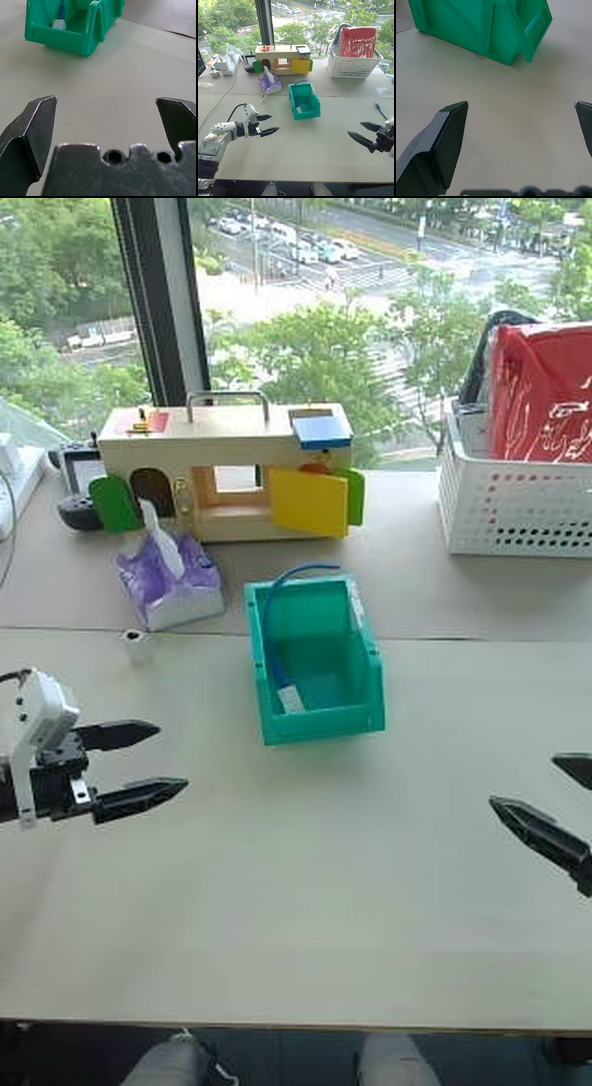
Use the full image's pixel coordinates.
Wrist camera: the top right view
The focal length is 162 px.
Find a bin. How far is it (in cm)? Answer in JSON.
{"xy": [481, 28], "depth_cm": 17.5}
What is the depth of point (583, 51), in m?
0.26
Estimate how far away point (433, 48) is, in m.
0.20
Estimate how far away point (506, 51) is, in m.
0.19
